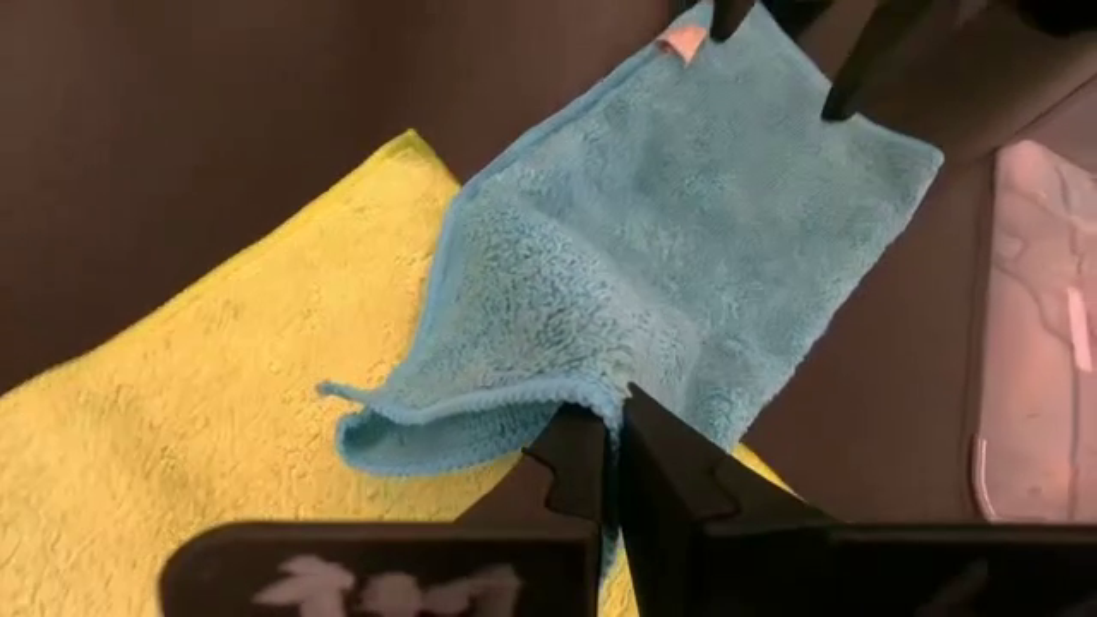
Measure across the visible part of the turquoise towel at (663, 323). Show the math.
True size ≈ 13.8 cm
Edge pixels: (481, 173), (762, 405)
Size in the image = √((762 − 481)² + (405 − 173)²) = 364 px
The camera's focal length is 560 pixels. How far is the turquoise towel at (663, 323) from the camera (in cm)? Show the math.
Distance = focal length × true size ÷ size in the image = 560 × 13.8 ÷ 364 = 21.2 cm
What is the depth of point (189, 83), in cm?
20.2
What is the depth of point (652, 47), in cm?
24.9
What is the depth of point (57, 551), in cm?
15.0
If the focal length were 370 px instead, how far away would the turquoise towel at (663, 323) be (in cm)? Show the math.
Distance = focal length × true size ÷ size in the image = 370 × 13.8 ÷ 364 = 14.0 cm
